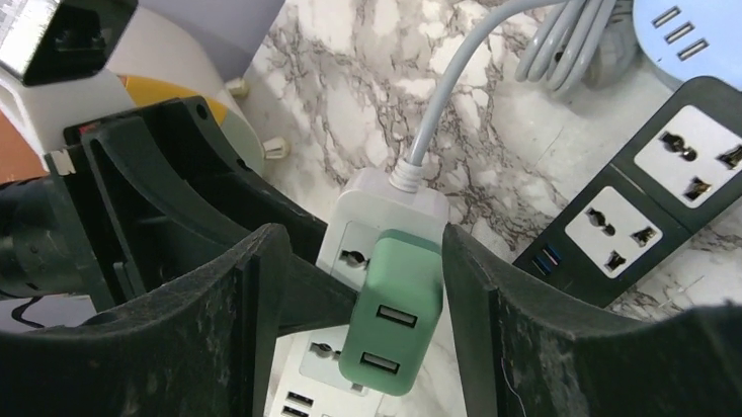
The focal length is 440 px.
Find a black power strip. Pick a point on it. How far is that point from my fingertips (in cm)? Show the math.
Where the fingertips would meet: at (363, 232), depth ≈ 14.9 cm
Black power strip: at (715, 141), depth ≈ 18.6 cm
Forward = object depth - fingertip depth = 18.6 - 14.9 = 3.7 cm
Right of the fingertips ≈ 14.9 cm
Down from the fingertips ≈ -3.4 cm
Total distance = sqrt(forward^2 + right^2 + down^2) = sqrt(3.7^2 + 14.9^2 + (-3.4)^2) = 15.7 cm
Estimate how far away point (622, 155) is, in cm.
21.3
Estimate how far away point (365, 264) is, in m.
0.18
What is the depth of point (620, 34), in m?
0.26
